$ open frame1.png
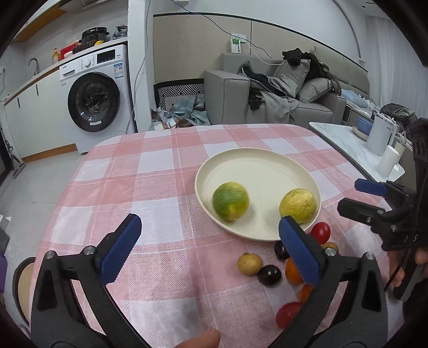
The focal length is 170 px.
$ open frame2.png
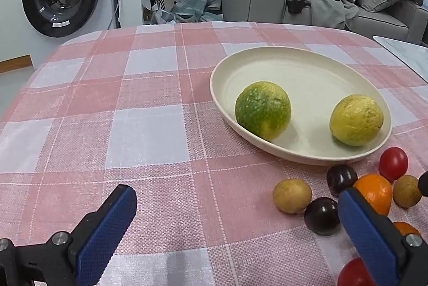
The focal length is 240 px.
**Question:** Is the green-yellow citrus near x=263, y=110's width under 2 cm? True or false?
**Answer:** false

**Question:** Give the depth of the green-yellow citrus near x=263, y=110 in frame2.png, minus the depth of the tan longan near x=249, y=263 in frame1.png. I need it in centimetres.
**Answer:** 4.3 cm

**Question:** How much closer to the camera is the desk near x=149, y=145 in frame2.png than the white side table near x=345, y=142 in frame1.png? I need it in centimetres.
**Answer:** 44.7 cm

